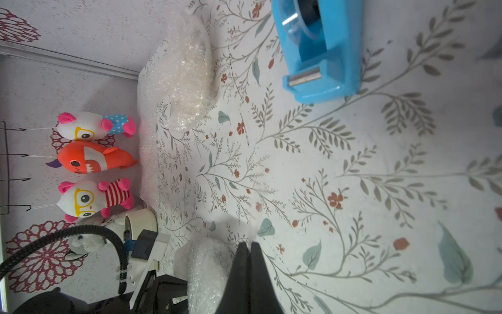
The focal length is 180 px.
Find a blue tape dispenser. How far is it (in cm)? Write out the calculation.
Position in the image: (319, 26)
Edges: (283, 51), (361, 51)
Span in pixels = 361 − 283 = 78 px
True span ≈ 5.8 cm
Depth = focal length × true span / span in pixels = 180 × 5.8 / 78 = 13.4 cm
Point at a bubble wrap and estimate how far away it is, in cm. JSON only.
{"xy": [210, 263], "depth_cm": 23.3}
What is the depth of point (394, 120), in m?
0.122
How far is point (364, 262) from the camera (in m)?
0.139
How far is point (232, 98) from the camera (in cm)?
25.3
